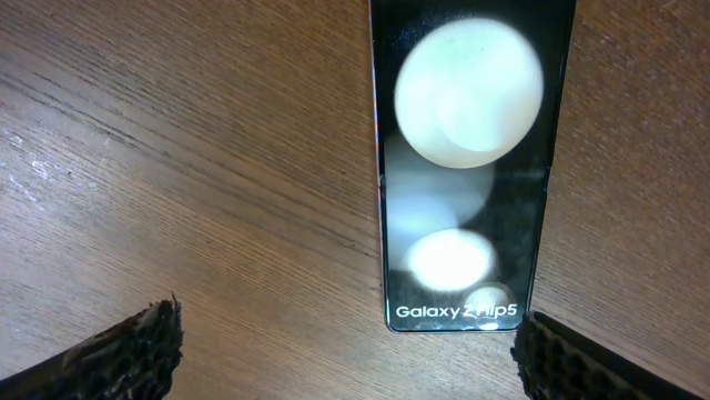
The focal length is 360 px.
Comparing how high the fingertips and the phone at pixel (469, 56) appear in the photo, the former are lower.
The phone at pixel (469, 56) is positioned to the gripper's right.
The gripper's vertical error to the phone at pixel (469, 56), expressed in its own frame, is 0.062 m up.
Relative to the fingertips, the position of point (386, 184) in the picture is higher.
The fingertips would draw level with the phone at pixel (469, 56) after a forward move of 0.073 m.
